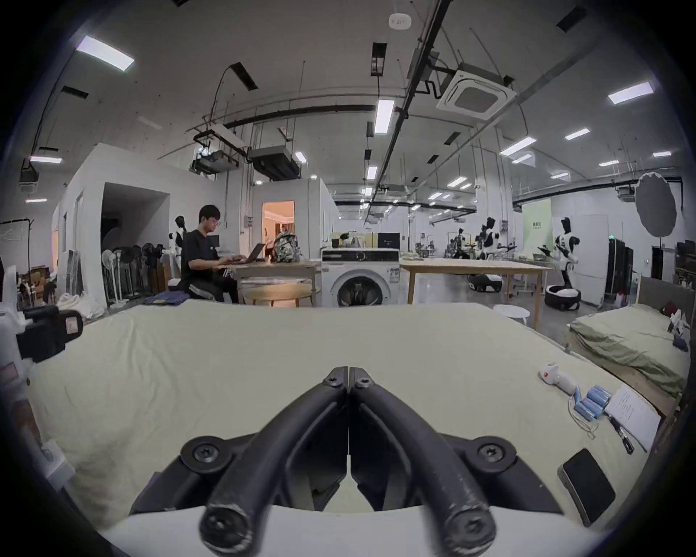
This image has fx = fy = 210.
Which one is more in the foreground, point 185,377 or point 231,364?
Point 185,377
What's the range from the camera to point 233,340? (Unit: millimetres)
About 622 mm
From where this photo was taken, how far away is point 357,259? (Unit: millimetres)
About 1510 mm
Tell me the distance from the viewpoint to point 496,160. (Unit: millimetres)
About 4928 mm
